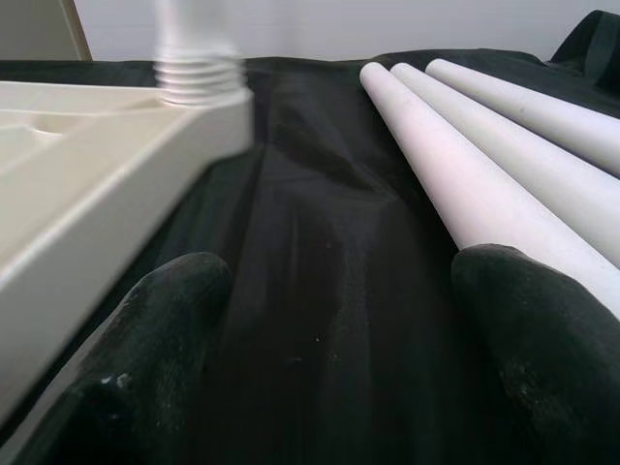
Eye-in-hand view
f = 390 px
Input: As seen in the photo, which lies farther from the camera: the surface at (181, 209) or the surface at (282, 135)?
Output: the surface at (282, 135)
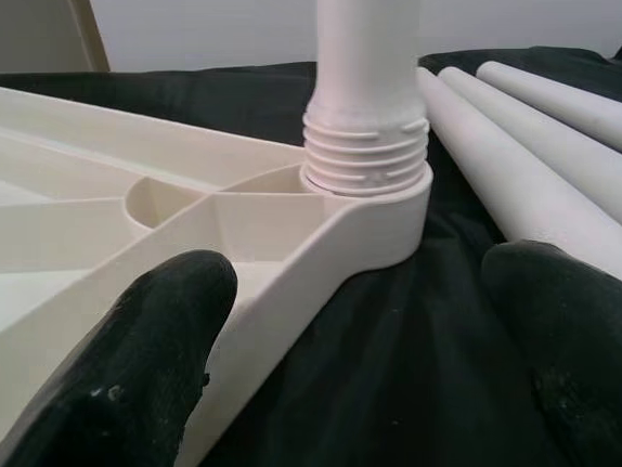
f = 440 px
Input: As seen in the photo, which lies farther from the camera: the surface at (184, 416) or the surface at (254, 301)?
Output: the surface at (254, 301)
